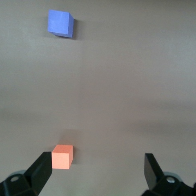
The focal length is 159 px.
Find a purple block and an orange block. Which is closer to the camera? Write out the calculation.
Purple block: at (60, 23), depth ≈ 45.8 cm
Orange block: at (62, 156), depth ≈ 54.5 cm
Compare the depths: 45.8 < 54.5
Closer: purple block
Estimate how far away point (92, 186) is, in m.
0.64
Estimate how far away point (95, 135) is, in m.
0.59
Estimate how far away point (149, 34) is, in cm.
52.1
